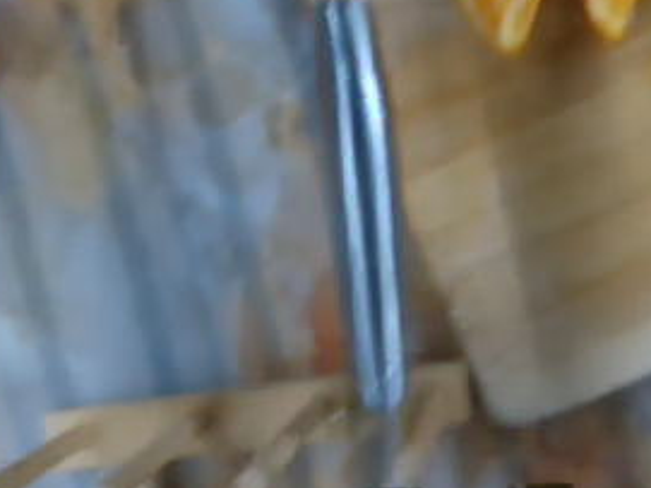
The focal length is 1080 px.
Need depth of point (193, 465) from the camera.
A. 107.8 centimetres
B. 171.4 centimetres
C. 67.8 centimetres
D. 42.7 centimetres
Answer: D
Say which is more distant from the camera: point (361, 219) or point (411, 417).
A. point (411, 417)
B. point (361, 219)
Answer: A
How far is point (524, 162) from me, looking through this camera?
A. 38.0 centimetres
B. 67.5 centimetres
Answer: A
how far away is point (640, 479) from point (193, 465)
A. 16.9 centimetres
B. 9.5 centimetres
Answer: A
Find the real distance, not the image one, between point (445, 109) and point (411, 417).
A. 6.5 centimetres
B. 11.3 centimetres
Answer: B
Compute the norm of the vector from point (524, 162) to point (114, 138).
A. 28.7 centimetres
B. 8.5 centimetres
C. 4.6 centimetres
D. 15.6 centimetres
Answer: D
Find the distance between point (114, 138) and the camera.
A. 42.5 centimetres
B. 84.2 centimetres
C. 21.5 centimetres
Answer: A
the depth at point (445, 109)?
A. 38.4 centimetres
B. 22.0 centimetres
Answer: A
